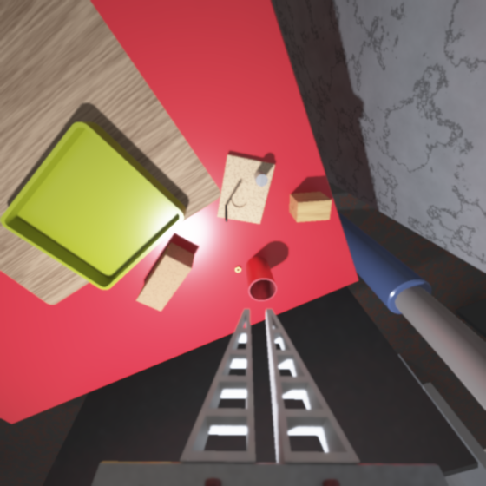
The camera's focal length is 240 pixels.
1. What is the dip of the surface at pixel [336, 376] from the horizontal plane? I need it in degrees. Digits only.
90
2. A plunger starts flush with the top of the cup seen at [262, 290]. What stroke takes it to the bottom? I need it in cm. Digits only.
6.8
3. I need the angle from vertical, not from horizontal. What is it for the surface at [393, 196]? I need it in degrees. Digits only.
0
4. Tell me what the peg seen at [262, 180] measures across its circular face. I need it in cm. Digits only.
1.7
